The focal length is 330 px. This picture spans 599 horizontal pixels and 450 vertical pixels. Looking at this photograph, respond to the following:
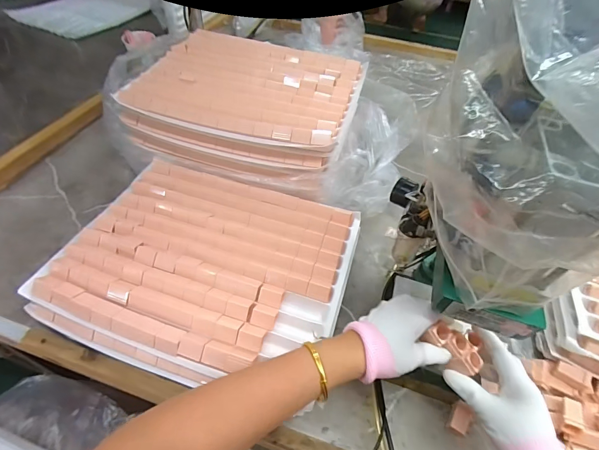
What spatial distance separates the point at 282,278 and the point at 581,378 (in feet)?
1.331

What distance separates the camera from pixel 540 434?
1.036ft

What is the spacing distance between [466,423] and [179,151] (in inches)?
23.16

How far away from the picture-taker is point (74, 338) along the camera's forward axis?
41.9 centimetres

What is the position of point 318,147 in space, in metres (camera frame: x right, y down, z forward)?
(0.030, -0.119, 0.504)

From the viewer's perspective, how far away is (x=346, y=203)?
2.075 ft

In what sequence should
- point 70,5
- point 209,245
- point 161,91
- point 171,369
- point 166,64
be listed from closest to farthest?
1. point 171,369
2. point 209,245
3. point 161,91
4. point 166,64
5. point 70,5

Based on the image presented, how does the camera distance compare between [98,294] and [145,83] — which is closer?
[98,294]

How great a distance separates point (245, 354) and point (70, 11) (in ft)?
4.441

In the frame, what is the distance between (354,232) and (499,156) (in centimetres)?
31.8

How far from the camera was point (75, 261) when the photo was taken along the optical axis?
0.447 m

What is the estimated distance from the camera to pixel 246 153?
0.544 m

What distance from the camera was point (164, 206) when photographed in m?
0.529

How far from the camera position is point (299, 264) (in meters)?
0.469

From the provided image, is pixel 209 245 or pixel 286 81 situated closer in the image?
pixel 209 245

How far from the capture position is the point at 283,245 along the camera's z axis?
493 mm

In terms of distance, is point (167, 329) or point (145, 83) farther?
point (145, 83)

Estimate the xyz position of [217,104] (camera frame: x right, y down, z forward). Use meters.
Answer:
(-0.135, -0.199, 0.543)

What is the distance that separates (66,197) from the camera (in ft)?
2.017

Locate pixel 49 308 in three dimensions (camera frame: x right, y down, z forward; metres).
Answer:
(-0.323, 0.108, 0.424)

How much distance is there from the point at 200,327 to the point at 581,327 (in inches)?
18.91

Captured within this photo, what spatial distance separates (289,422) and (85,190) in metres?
0.555

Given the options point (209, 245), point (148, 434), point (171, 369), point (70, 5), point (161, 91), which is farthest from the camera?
point (70, 5)
